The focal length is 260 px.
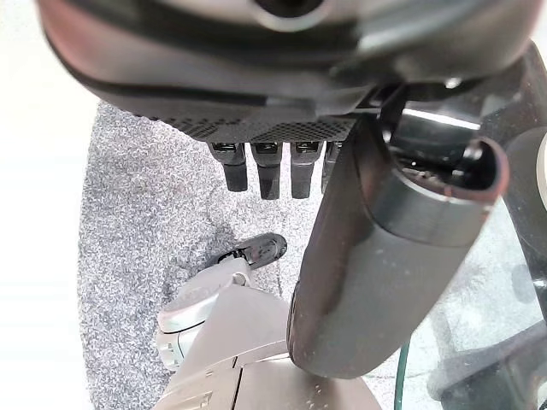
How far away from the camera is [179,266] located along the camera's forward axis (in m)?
0.564

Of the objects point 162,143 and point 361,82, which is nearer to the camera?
point 361,82

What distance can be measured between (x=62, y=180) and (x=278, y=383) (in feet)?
2.185

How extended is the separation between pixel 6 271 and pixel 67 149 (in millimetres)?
282

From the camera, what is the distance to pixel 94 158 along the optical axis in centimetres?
57.5

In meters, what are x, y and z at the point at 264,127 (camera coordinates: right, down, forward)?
(-0.007, -0.028, 0.082)

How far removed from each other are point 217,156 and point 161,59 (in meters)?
0.090

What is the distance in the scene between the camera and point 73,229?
54.9 cm

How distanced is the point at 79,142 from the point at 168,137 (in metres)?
0.191

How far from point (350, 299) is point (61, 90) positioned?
2.637 ft

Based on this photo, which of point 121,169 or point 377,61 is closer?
point 377,61

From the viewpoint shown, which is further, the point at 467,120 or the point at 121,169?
the point at 121,169

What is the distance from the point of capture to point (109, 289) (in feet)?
1.774

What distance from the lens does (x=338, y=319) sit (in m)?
0.068

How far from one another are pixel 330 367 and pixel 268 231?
0.519 metres

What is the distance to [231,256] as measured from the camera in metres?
0.533

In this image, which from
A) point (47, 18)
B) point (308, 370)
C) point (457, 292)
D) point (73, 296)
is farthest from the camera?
point (457, 292)

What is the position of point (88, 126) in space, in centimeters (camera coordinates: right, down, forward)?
(-44.5, -20.1, 58.4)

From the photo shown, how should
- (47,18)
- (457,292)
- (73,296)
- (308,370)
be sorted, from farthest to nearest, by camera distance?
(457,292), (73,296), (308,370), (47,18)

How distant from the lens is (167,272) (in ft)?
1.834

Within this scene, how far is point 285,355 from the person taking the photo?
14.6 centimetres

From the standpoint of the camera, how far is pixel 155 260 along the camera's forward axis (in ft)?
1.834

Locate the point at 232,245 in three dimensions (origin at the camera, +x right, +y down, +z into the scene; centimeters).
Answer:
(-11.9, 6.7, 58.5)
